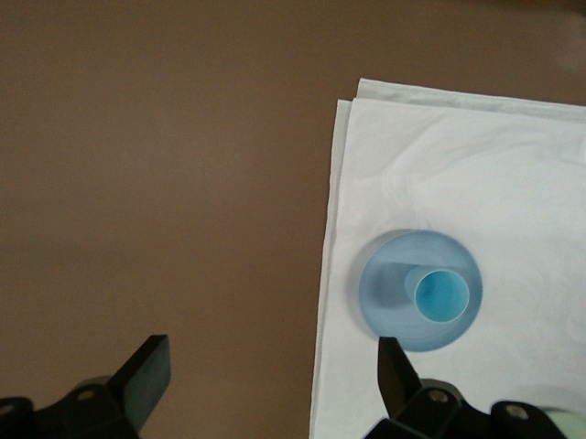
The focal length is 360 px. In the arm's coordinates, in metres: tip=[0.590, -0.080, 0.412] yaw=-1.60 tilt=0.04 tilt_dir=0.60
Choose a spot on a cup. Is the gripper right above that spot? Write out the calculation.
Cup: at (438, 290)
Where the gripper would land: (295, 247)
Error right in the picture ≈ 0.217 m
Error up in the picture ≈ -0.067 m
Picture right, in the arm's axes = (cos(yaw), sin(yaw)) = (cos(-1.60), sin(-1.60)) = (-0.029, -1.000)
Picture up, in the arm's axes = (-sin(yaw), cos(yaw)) = (1.000, -0.029)
Move = error right · picture right + error up · picture up = 0.217 · (-0.029, -1.000) + (-0.067) · (1.000, -0.029) = (-0.073, -0.215) m
Goal = tip + move = (0.590, -0.080) + (-0.073, -0.215) = (0.517, -0.295) m
Length of the move = √((-0.073)² + (-0.215)²) = 0.227 m
Lined up (within 0.02 m)? 0.227 ≥ 0.02, so no
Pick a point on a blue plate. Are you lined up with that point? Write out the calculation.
Blue plate: at (391, 315)
Where the gripper would land: (295, 247)
Error right in the picture ≈ 0.153 m
Error up in the picture ≈ -0.114 m
Picture right, in the arm's axes = (cos(yaw), sin(yaw)) = (cos(-1.60), sin(-1.60)) = (-0.029, -1.000)
Picture up, in the arm's axes = (-sin(yaw), cos(yaw)) = (1.000, -0.029)
Move = error right · picture right + error up · picture up = 0.153 · (-0.029, -1.000) + (-0.114) · (1.000, -0.029) = (-0.118, -0.150) m
Goal = tip + move = (0.590, -0.080) + (-0.118, -0.150) = (0.472, -0.230) m
Length of the move = √((-0.118)² + (-0.150)²) = 0.191 m
Lined up (within 0.02 m)? 0.191 ≥ 0.02, so no
